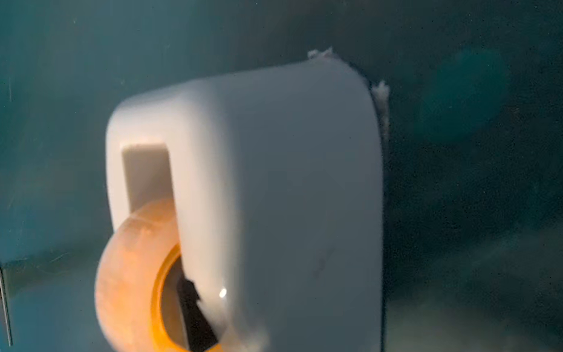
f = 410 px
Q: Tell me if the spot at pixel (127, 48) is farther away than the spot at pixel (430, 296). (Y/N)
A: Y
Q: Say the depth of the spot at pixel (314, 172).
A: 9.0 cm
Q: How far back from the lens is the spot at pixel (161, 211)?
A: 9.1 cm
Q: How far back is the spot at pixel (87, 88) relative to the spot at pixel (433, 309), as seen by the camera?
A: 10.9 cm
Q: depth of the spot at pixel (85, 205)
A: 24.1 cm
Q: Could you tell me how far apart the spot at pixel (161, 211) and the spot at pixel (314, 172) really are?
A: 3.5 cm
